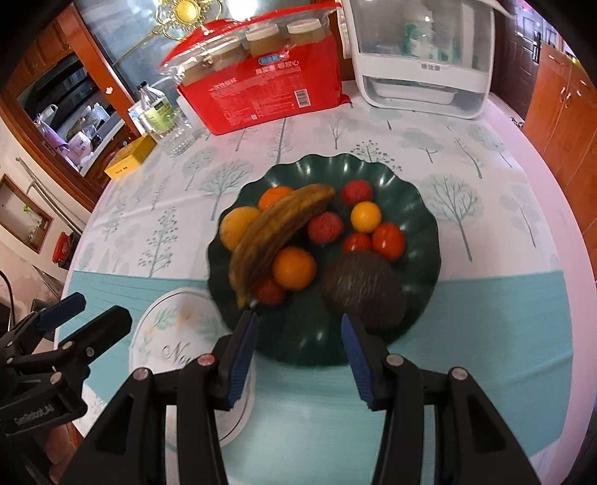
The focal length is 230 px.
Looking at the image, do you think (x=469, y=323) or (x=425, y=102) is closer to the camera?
(x=469, y=323)

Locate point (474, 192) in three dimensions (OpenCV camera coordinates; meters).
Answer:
(0.227, -0.083, 0.224)

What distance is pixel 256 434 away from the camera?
170 mm

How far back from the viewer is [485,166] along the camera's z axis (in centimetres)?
23.6

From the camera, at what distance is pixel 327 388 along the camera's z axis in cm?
17.9

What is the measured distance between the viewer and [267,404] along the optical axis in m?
0.183

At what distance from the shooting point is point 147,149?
500 mm

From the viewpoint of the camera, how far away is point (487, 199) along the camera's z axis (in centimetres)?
21.5

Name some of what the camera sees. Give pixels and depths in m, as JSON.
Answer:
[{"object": "browned banana", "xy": [278, 231], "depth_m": 0.188}, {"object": "dark avocado", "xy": [363, 289], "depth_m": 0.158}, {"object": "dark green scalloped plate", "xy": [421, 209], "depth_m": 0.206}]

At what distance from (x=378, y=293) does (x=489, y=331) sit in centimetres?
14.0

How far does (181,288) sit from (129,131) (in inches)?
68.42

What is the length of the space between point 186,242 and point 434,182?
349 mm

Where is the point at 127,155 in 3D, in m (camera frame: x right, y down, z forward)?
(-0.487, -0.285, 0.461)

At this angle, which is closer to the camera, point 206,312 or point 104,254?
point 206,312

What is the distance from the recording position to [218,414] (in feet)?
0.608

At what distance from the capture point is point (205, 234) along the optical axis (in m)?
0.294

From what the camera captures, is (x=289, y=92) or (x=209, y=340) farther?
(x=289, y=92)

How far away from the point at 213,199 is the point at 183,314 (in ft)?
0.575
